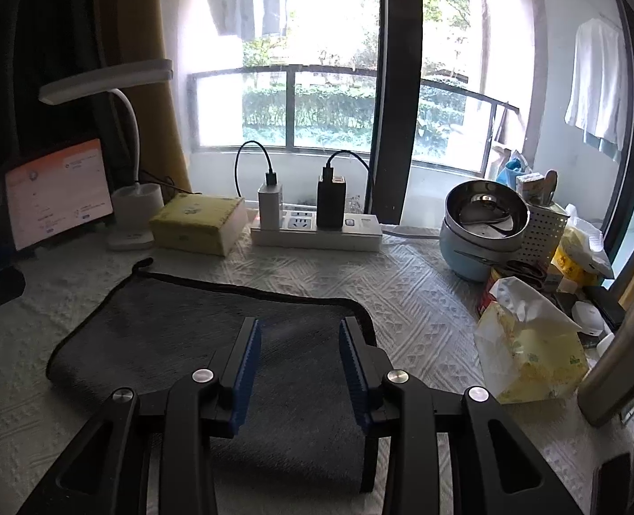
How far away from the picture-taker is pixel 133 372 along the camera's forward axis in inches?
7.38

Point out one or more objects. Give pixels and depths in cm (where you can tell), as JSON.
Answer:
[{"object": "steel cup", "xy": [620, 353]}, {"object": "tissue pack", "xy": [527, 344], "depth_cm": 17.9}]

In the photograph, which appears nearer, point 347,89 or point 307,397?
point 307,397

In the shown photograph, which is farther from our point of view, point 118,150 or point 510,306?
point 118,150

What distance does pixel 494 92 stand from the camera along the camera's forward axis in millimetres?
1461

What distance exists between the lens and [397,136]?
1.528 ft

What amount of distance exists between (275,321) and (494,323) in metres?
0.219

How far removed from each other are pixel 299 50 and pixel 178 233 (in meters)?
0.418

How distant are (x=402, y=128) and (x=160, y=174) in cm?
46.3

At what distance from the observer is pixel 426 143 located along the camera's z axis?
1.831 m

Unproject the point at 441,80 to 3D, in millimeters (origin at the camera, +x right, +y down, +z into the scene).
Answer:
(916, -1253, 1524)

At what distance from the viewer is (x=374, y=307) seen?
11.77 inches

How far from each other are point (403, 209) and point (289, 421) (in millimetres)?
493

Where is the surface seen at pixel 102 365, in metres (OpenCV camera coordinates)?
(-0.192, 0.100, 0.178)

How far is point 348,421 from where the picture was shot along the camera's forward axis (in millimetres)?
178

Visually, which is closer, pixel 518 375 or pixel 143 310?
pixel 518 375

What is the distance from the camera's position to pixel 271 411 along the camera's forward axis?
7.23 inches

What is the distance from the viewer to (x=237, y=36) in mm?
404
